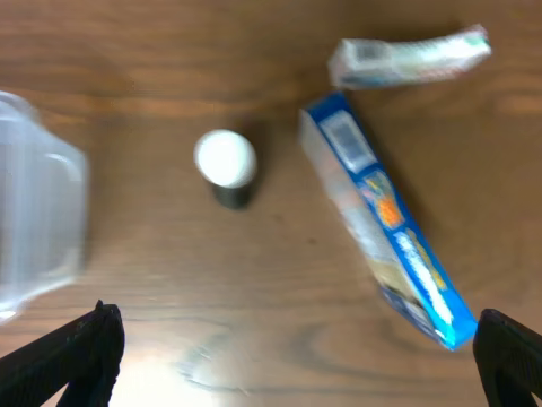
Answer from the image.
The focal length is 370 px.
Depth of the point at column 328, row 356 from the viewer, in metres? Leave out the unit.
0.304
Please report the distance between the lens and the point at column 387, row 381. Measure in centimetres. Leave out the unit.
30.4
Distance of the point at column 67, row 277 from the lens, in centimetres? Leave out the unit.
30.4
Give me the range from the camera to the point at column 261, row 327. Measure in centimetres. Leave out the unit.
30.5
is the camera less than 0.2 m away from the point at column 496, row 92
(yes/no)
No
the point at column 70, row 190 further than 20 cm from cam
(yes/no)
Yes
